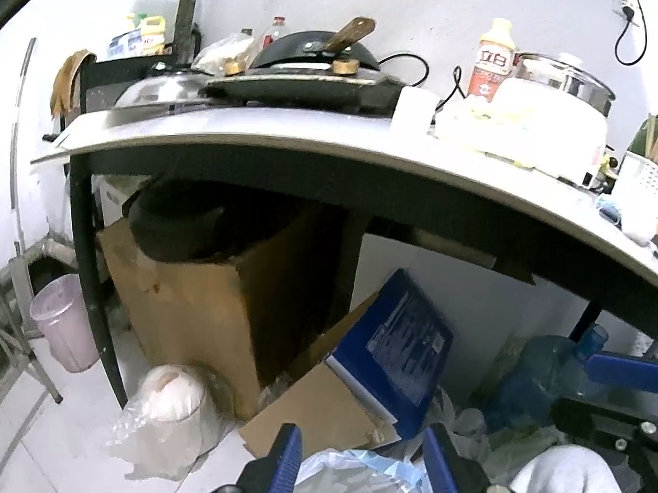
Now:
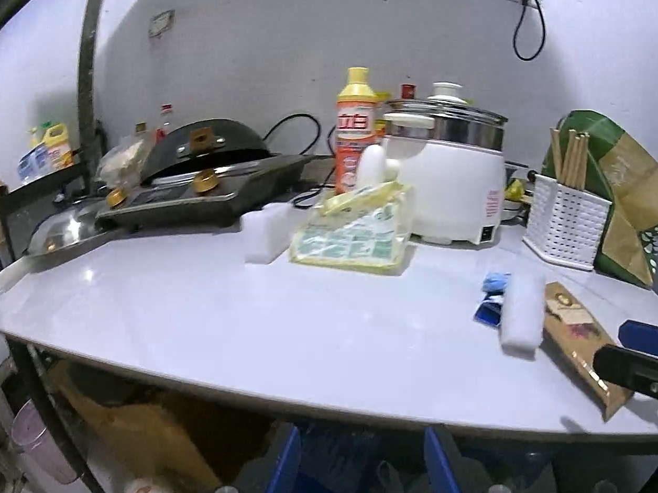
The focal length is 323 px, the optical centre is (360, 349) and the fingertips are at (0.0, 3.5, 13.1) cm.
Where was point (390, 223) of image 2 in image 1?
[525, 135]
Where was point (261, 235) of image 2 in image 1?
[419, 109]
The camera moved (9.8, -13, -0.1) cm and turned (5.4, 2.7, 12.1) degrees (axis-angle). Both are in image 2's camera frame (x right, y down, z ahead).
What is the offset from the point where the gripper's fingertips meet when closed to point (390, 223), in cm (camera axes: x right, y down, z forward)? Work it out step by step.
Match in image 1: (525, 135)
Lens distortion: too large to triangulate
Depth by eye ~ 31.6 cm
Right of the camera ~ 3.1 cm
Down from the camera ~ -13.0 cm
Offset = (right, down, depth) - fingertips = (3.1, -13.0, 31.6) - (0.0, 3.5, 13.1) = (3.1, -16.5, 18.5) cm
If I closed now, would that point be between the fingertips? no
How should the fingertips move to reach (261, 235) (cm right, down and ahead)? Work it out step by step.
Match in image 1: (419, 109)
Lens distortion: too large to triangulate
Depth by eye ~ 31.0 cm
Right of the camera ~ -10.2 cm
Down from the camera ~ -11.8 cm
Offset = (right, down, depth) - fingertips = (-10.2, -11.8, 31.0) - (0.0, 3.5, 13.1) = (-10.2, -15.3, 17.9) cm
If I closed now, would that point be between the fingertips? no
